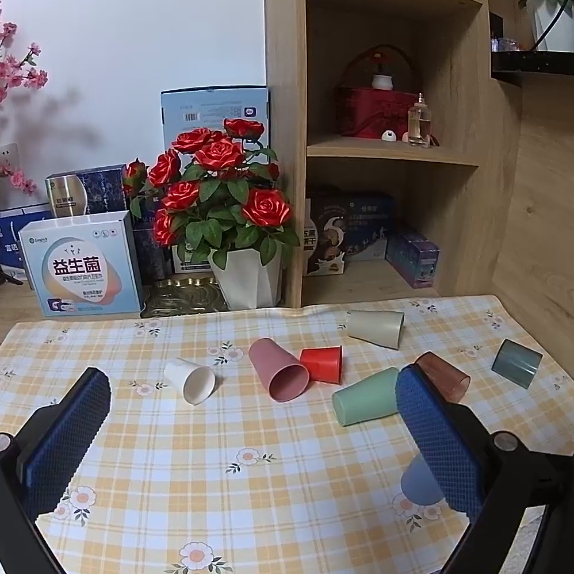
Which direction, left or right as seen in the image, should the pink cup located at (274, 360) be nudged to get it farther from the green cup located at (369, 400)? Left
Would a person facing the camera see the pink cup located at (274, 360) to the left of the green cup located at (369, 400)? No
